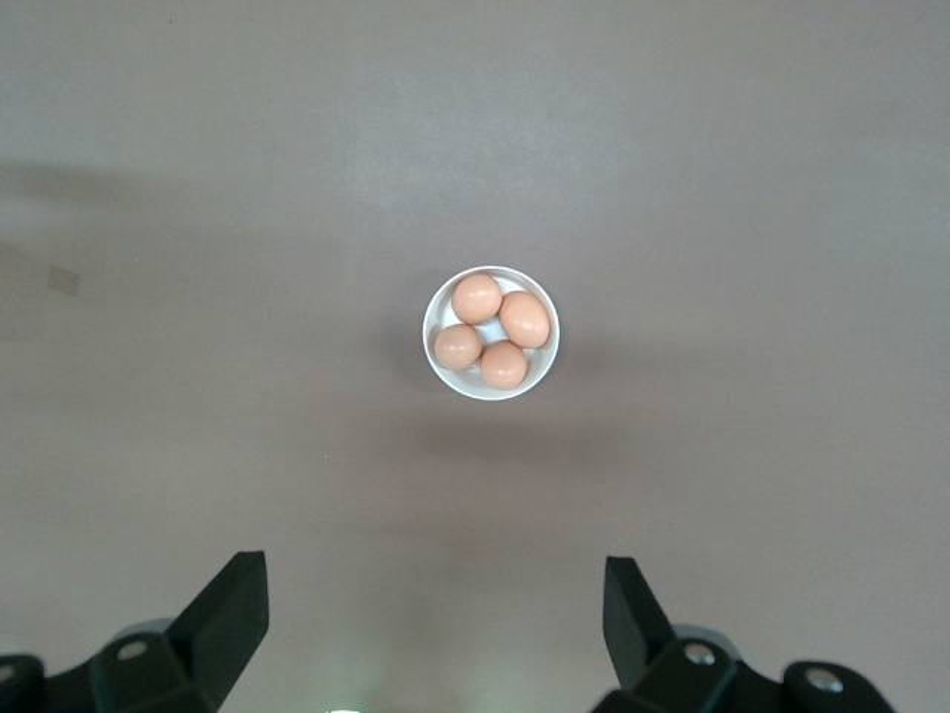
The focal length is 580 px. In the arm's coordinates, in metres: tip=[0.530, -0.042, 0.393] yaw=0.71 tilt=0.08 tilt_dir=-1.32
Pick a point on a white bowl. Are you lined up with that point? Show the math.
White bowl: at (466, 382)
Going straight down, the gripper lands at: (476, 351)
Offset right in the image ≈ -0.010 m
Offset up in the image ≈ -0.030 m
Image right, in the arm's axes = (cos(yaw), sin(yaw)) = (cos(0.71), sin(0.71)) = (0.758, 0.652)
Image up, in the arm's axes = (-sin(yaw), cos(yaw)) = (-0.652, 0.758)
Move = offset right × image right + offset up × image up = -0.010 × (0.758, 0.652) + (-0.030) × (-0.652, 0.758) = (0.012, -0.029) m
Goal = tip + move = (0.530, -0.042) + (0.012, -0.029) = (0.542, -0.071) m
Distance to move = √(0.012² + (-0.029)²) = 0.031 m
Lined up (within 0.02 m)? 0.031 ≥ 0.02, so no
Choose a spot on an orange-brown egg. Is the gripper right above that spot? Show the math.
Orange-brown egg: at (502, 360)
Going straight down, the gripper lands at: (476, 351)
Offset right in the image ≈ 0.023 m
Offset up in the image ≈ -0.008 m
Image right, in the arm's axes = (cos(yaw), sin(yaw)) = (cos(0.71), sin(0.71)) = (0.758, 0.652)
Image up, in the arm's axes = (-sin(yaw), cos(yaw)) = (-0.652, 0.758)
Move = offset right × image right + offset up × image up = 0.023 × (0.758, 0.652) + (-0.008) × (-0.652, 0.758) = (0.023, 0.009) m
Goal = tip + move = (0.530, -0.042) + (0.023, 0.009) = (0.553, -0.033) m
Distance to move = √(0.023² + 0.009²) = 0.025 m
Lined up (within 0.02 m)? 0.025 ≥ 0.02, so no
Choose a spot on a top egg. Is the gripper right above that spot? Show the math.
Top egg: at (477, 297)
Going straight down, the gripper lands at: (476, 351)
Offset right in the image ≈ 0.001 m
Offset up in the image ≈ 0.048 m
Image right, in the arm's axes = (cos(yaw), sin(yaw)) = (cos(0.71), sin(0.71)) = (0.758, 0.652)
Image up, in the arm's axes = (-sin(yaw), cos(yaw)) = (-0.652, 0.758)
Move = offset right × image right + offset up × image up = 0.001 × (0.758, 0.652) + 0.048 × (-0.652, 0.758) = (-0.031, 0.037) m
Goal = tip + move = (0.530, -0.042) + (-0.031, 0.037) = (0.499, -0.005) m
Distance to move = √((-0.031)² + 0.037²) = 0.048 m
Lined up (within 0.02 m)? 0.048 ≥ 0.02, so no
